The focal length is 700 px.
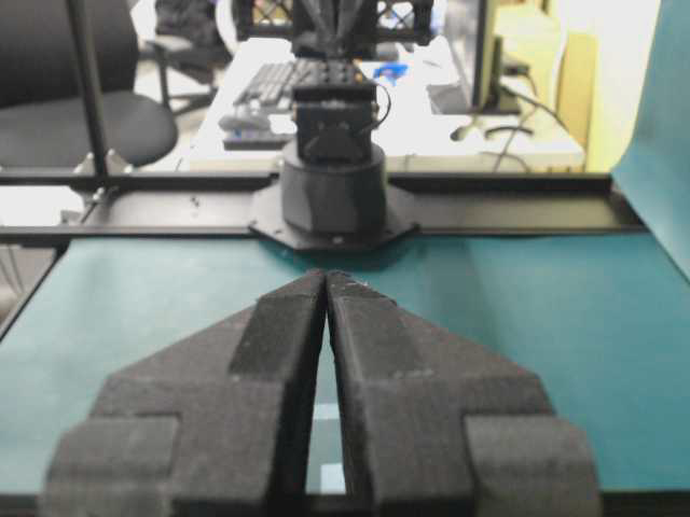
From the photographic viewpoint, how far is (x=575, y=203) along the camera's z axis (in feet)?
2.751

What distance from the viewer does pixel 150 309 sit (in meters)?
0.650

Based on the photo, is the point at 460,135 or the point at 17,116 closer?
the point at 460,135

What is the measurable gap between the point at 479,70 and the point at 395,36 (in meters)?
0.493

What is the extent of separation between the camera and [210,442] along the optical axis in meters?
0.083

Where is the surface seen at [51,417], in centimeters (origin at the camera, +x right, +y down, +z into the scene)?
(-21.7, 11.2, 52.6)

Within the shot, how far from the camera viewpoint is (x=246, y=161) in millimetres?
990

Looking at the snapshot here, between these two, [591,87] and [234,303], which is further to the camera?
[591,87]

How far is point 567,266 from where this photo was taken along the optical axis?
2.344 feet

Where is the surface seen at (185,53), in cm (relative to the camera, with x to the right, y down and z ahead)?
(-71.0, -99.0, 321.6)

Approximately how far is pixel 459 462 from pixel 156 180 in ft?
2.703

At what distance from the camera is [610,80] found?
61.22 inches

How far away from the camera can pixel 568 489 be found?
78 millimetres

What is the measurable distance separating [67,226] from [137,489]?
0.737m

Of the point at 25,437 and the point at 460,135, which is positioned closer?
the point at 25,437

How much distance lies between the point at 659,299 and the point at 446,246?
0.697 ft

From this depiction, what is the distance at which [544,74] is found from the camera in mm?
1576

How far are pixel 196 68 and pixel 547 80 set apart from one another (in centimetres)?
210.4

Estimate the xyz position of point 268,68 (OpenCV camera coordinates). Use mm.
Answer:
(-139, -388, 1356)

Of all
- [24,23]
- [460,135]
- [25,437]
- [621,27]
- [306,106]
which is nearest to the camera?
[25,437]

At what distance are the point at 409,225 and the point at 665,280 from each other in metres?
0.263

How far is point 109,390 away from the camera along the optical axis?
8.6cm

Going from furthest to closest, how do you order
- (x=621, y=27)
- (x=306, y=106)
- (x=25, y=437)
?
(x=621, y=27)
(x=306, y=106)
(x=25, y=437)
